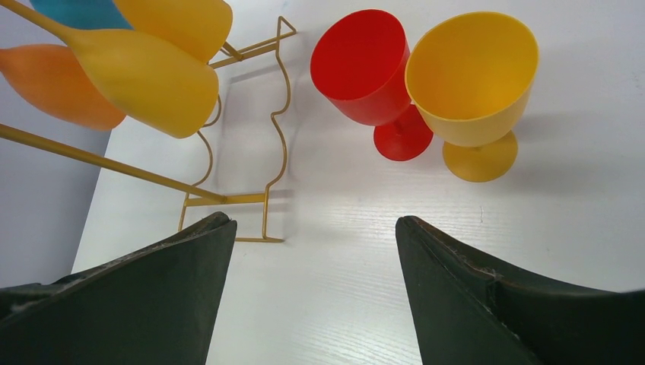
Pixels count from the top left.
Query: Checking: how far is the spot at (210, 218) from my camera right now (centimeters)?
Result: ~13.0 cm.
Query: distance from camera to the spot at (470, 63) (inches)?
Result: ~10.2 in.
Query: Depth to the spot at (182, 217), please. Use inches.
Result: ~19.1 in.
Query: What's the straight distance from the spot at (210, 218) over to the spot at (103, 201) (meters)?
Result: ~0.698 m.
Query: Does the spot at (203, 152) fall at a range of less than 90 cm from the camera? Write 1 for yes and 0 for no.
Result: 1
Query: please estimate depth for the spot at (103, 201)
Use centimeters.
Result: ~68.9 cm.
